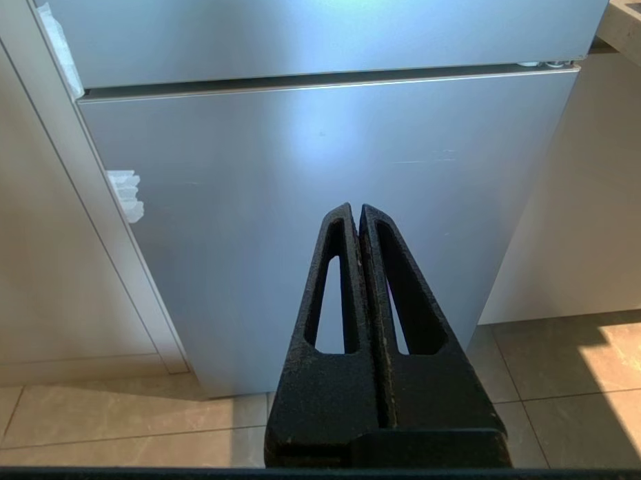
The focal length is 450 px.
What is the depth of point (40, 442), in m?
1.039
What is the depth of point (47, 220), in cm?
75.6
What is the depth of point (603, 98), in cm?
65.0
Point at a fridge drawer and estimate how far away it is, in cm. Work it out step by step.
Pixel: (154, 33)
Edge pixels: (65, 35), (593, 35)
Span in pixels = 593 - 65 = 528 px
Real span ≈ 59.2 cm
Depth = focal length * real span / span in pixels = 450 * 59.2 / 528 = 50.5 cm
